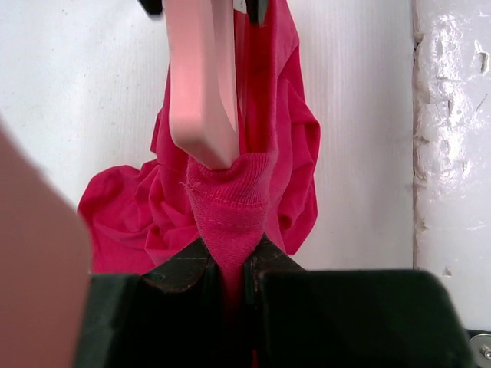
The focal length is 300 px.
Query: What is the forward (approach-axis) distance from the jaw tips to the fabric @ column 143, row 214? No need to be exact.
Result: Around 4 inches to go.
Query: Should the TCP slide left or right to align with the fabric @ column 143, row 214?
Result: It's left for the fabric @ column 143, row 214.
